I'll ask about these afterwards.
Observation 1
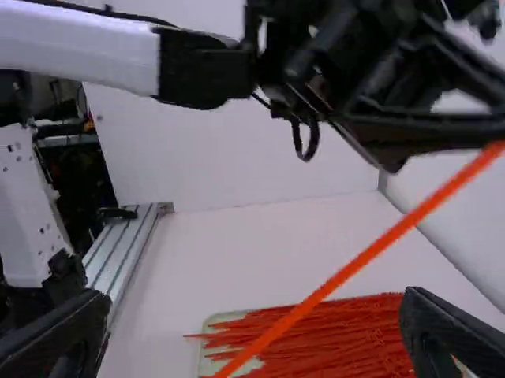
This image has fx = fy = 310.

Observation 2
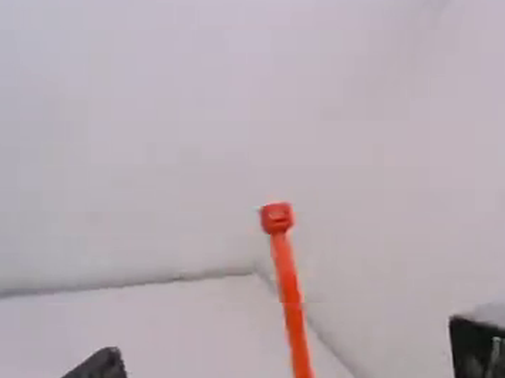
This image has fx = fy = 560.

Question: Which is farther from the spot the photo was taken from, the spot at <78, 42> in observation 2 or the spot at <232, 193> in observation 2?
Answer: The spot at <232, 193> in observation 2.

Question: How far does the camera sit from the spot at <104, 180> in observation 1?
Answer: 176.5 cm.

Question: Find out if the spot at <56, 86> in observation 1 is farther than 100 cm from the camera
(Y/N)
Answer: Y.

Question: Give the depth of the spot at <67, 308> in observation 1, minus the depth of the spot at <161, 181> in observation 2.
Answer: -67.0 cm.

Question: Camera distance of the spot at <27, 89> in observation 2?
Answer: 53.2 cm.

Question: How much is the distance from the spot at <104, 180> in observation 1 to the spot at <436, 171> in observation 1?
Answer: 166.5 cm.

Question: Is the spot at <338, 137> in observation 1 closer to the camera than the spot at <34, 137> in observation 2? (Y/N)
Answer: N.

